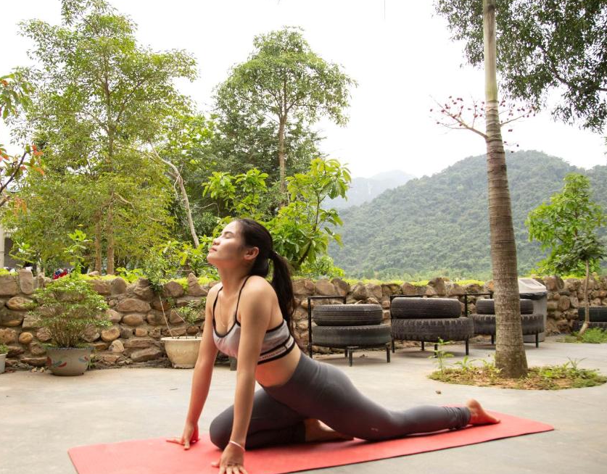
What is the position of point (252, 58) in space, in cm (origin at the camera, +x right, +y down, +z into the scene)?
(-216, -764, 2379)

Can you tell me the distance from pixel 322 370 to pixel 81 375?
3.85 meters

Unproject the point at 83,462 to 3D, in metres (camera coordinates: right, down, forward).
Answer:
(-0.98, 1.01, 2.49)

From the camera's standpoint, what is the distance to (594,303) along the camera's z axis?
432 inches

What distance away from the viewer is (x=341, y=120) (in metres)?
24.3

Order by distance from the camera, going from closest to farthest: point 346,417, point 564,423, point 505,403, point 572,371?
point 346,417
point 564,423
point 505,403
point 572,371

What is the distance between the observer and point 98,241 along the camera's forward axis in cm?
1460

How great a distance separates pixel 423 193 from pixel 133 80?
17475 millimetres

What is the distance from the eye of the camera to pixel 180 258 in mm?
7822

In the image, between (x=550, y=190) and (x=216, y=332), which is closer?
(x=216, y=332)

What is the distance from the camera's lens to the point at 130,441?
284cm

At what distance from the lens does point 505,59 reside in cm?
1170

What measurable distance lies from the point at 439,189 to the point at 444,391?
84.0ft

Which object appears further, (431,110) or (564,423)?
(431,110)

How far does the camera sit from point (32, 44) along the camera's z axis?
1493 cm

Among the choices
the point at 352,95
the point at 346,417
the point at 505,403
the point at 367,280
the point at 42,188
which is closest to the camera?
the point at 346,417

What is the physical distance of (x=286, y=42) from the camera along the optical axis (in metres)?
23.6

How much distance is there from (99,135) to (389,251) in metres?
12.8

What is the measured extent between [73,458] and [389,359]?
4482 millimetres

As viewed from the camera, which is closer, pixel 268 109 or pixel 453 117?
pixel 453 117

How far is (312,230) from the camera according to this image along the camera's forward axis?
7.32m

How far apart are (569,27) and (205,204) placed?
57.3ft

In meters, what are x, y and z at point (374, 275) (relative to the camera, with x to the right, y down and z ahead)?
(1.29, 0.70, 9.95)
